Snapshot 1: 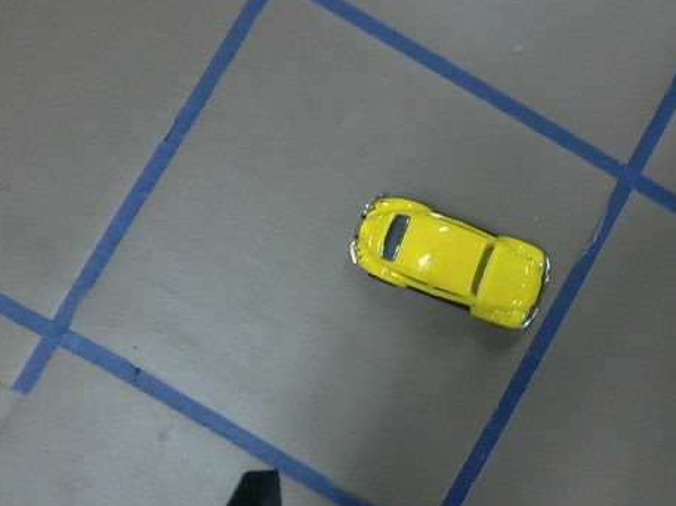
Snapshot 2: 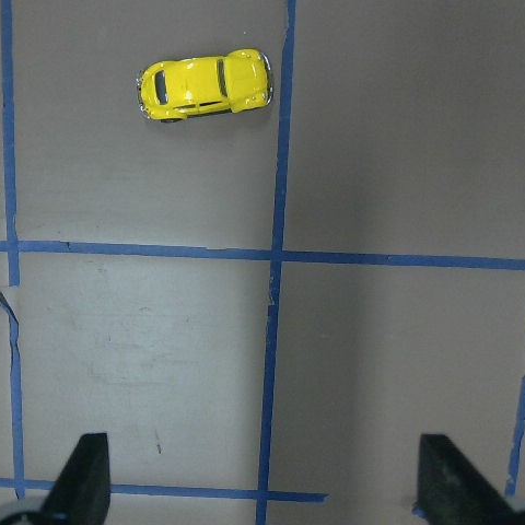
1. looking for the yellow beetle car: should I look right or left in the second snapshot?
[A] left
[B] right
A
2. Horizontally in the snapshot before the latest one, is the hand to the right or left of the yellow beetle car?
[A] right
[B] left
B
